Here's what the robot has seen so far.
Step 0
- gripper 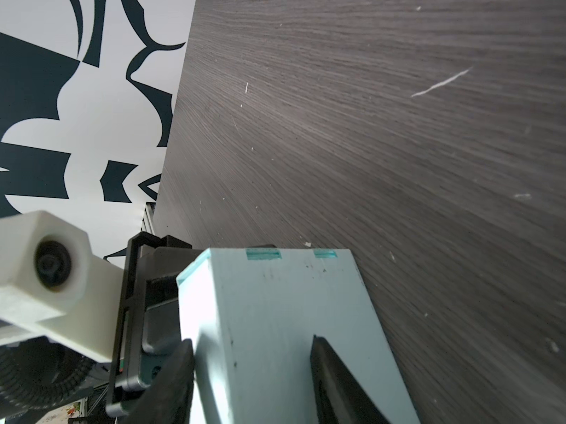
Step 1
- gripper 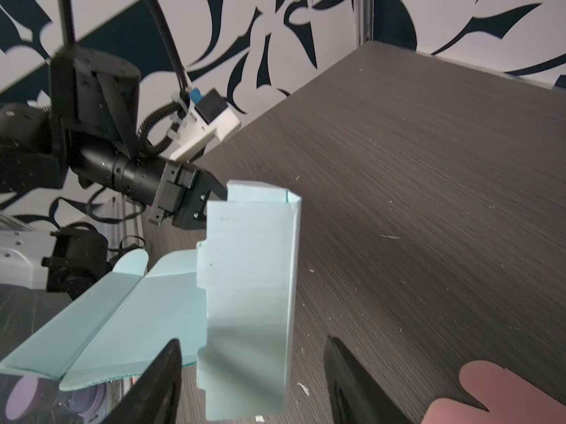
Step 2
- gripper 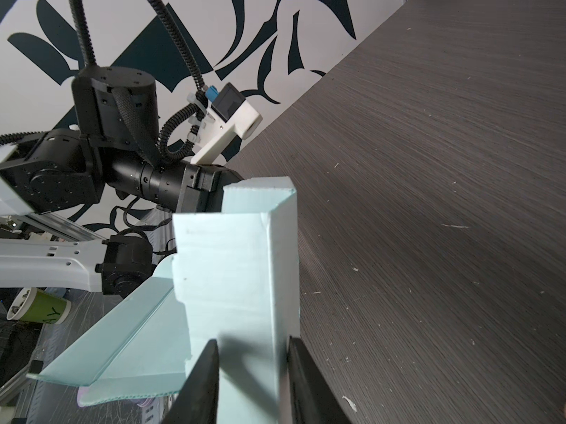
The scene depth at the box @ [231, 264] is seventy-eight millimetres.
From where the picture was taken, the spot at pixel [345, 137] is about four hundred forty-six millimetres away.
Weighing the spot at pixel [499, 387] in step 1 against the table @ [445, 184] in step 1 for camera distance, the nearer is the spot at pixel [499, 387] in step 1.
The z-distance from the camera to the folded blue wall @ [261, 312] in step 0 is ninety-three millimetres.
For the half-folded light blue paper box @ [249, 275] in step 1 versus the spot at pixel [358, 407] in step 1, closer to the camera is the spot at pixel [358, 407] in step 1.
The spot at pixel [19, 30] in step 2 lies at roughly three hundred sixty-five millimetres from the camera.
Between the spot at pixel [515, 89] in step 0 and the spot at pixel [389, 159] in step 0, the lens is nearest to the spot at pixel [515, 89] in step 0.
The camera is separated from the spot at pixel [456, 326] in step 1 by two hundred seventy-seven millimetres.
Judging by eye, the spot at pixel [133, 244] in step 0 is one hundred fifty-eight millimetres from the camera.
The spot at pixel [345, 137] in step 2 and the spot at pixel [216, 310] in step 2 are four hundred eighteen millimetres apart.
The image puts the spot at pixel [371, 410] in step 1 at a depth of sixty-five millimetres.
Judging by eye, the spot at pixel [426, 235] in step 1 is three hundred thirty-eight millimetres from the camera.
